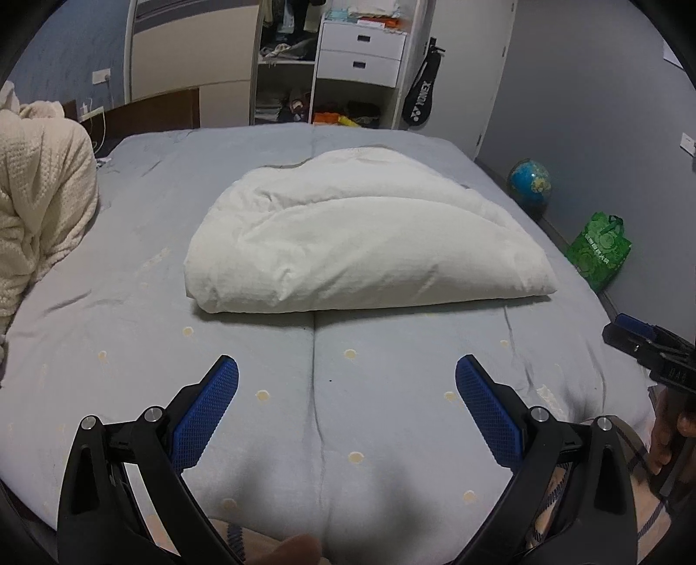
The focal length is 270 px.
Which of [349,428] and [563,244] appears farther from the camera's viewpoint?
[563,244]

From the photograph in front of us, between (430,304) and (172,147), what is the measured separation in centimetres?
100.5

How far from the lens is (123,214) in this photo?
1.478ft

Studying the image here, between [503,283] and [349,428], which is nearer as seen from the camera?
[349,428]

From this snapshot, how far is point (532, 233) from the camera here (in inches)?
19.74

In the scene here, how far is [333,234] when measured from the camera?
0.938 feet

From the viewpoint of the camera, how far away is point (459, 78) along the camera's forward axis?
5.199ft

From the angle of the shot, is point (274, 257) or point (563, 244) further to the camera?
point (563, 244)

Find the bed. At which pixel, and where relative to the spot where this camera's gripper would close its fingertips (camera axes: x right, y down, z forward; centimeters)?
(131, 330), offset (-28.3, 2.5, 12.8)

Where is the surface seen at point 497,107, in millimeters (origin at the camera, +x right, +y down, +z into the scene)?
(1366, -1624, 1762)

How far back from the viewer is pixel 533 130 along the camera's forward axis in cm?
143.9

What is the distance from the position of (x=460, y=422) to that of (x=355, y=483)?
4.70 inches

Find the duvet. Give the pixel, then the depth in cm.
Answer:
(361, 244), 28.3 cm

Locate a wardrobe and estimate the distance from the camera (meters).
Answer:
(331,65), 1.193 meters

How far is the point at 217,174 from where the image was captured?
0.586 meters

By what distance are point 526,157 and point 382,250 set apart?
83.79 inches

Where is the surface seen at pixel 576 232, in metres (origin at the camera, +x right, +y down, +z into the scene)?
(1.453, -0.333, 1.221)

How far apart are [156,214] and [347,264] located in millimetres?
468

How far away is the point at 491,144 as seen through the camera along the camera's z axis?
6.479ft

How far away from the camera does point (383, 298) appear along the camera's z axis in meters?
0.296
